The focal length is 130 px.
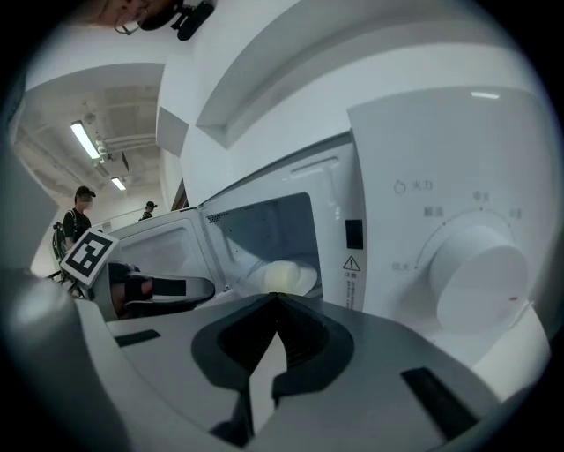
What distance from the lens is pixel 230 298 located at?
31.4 cm

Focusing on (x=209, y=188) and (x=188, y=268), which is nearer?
(x=188, y=268)

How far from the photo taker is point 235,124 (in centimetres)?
53.0

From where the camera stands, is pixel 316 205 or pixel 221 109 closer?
pixel 316 205

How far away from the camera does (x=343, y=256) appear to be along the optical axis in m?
0.10

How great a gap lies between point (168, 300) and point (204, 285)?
47 millimetres

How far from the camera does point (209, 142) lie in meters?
0.57

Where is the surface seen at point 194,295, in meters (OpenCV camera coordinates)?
(-0.102, 0.082, 0.130)

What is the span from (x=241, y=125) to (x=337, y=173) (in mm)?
634

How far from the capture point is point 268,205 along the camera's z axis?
1.450ft

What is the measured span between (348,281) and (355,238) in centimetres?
3.8

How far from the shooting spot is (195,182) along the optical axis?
0.58 metres

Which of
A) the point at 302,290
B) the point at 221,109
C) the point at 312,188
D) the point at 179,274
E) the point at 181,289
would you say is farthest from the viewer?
the point at 221,109

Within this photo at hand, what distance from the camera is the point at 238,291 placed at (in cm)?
29.6

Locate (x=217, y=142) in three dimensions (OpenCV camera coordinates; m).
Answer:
(-0.335, -0.435, 0.594)

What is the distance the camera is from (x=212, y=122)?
1.754 ft

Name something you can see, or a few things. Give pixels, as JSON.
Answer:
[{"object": "large white dial", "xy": [480, 275]}]
